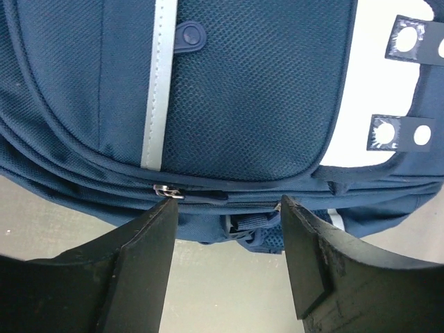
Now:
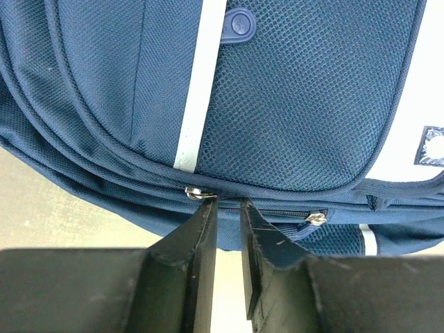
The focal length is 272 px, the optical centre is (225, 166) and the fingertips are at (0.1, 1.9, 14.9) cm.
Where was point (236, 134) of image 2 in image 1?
[196, 133]
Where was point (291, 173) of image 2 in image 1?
[250, 165]
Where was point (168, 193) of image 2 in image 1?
[141, 194]
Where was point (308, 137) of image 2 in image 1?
[263, 131]
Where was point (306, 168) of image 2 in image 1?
[264, 160]
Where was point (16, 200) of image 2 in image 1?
out of view
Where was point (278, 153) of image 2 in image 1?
[236, 148]
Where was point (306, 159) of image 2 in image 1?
[263, 152]
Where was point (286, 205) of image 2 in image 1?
[255, 196]
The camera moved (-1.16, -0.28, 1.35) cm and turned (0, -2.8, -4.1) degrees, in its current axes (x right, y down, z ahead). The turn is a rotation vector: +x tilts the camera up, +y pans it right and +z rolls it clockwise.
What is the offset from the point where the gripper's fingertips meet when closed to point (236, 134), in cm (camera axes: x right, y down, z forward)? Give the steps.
In image 1: (196, 133)
Lens distortion: small
With the camera's turn undone = (196, 133) rotated by (0, 2.8, 4.1) degrees = (212, 132)
Disparity in x = 212 - 236 = -24 px
Pixels from centre = 212 - 225 = -13 px
Depth = (focal length · move right - pixels from centre · move ahead) / disparity = (272 · (-1.16) - (-13) · 1.35) / (-24) = (-315.52 - (-17.55)) / (-24) = -297.97 / (-24) = 12.4 cm
Right of the camera = (x - centre x) · depth / focal length = (236 - 225) · 12.4 / 272 = 0.5 cm
Down from the camera = (y - centre y) · depth / focal length = (134 - 166) · 12.4 / 272 = -1.5 cm
Offset = (right, down, depth) - fingertips = (0.5, -1.5, 12.4) - (0.1, 1.9, 14.9) = (0.4, -3.4, -2.5) cm
Is that point where the fingertips would close? no
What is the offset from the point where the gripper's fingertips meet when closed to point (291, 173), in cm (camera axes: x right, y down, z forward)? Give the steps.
In image 1: (250, 165)
Lens distortion: small
With the camera's turn undone = (250, 165) rotated by (0, 2.8, 4.1) degrees = (263, 167)
Disparity in x = 263 - 291 = -28 px
Pixels from centre = 263 - 225 = 38 px
Depth = (focal length · move right - pixels from centre · move ahead) / disparity = (272 · (-1.16) - 38 · 1.35) / (-28) = (-315.52 - 51.3) / (-28) = -366.82 / (-28) = 13.1 cm
Right of the camera = (x - centre x) · depth / focal length = (291 - 225) · 13.1 / 272 = 3.2 cm
Down from the camera = (y - centre y) · depth / focal length = (173 - 166) · 13.1 / 272 = 0.3 cm
Offset = (right, down, depth) - fingertips = (3.2, 0.3, 13.1) - (0.1, 1.9, 14.9) = (3.1, -1.6, -1.8) cm
Is that point where the fingertips would close? no
